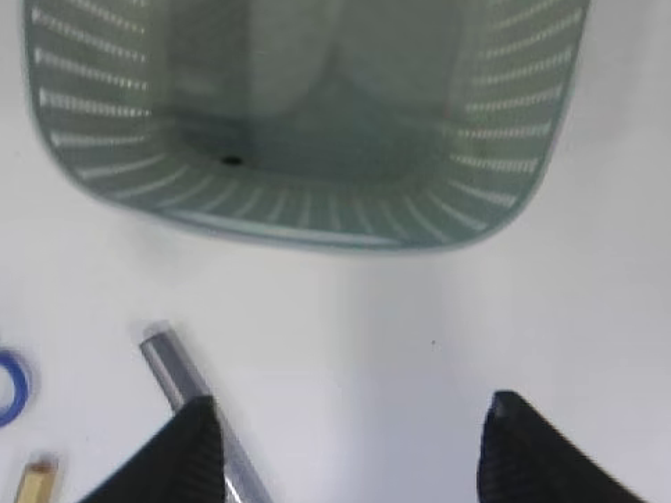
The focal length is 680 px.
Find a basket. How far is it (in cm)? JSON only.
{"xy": [313, 102], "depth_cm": 28.0}
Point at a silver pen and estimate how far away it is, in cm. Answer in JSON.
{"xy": [247, 496], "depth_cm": 29.0}
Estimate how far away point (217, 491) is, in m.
0.111
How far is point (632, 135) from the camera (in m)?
0.287
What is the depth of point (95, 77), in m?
0.221
